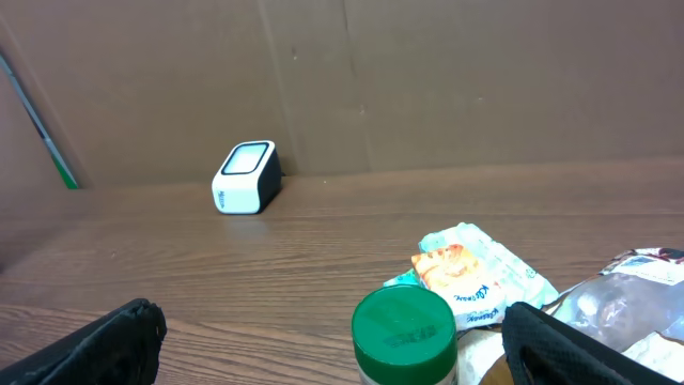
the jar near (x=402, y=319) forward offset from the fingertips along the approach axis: 93 millimetres.
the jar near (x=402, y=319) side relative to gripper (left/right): Right.
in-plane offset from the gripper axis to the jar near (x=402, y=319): Right by 39 millimetres and down by 93 millimetres.
